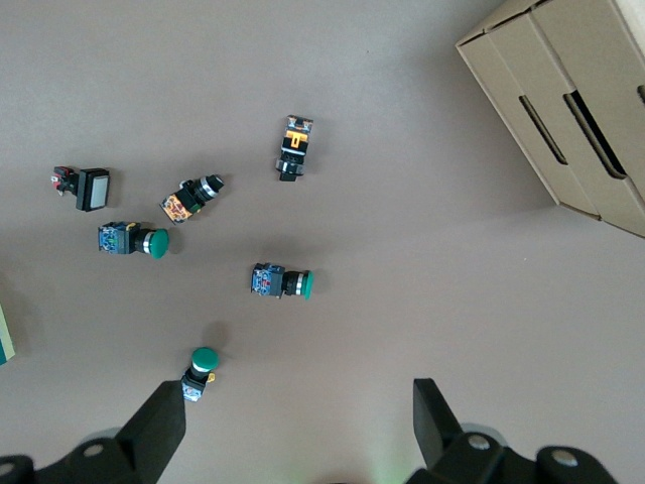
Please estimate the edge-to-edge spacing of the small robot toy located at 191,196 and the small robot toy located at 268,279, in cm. 9.9
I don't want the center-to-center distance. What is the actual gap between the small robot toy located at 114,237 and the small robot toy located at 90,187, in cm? 2.1
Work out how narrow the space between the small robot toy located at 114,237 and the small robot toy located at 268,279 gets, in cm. 11.2
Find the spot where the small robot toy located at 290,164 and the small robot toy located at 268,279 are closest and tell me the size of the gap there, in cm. 11.2
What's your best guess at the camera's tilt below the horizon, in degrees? 71
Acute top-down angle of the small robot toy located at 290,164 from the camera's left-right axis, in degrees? 78
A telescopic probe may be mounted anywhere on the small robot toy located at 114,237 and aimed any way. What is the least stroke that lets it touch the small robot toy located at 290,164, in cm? 16.2
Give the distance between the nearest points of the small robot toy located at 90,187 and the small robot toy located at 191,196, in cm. 7.1
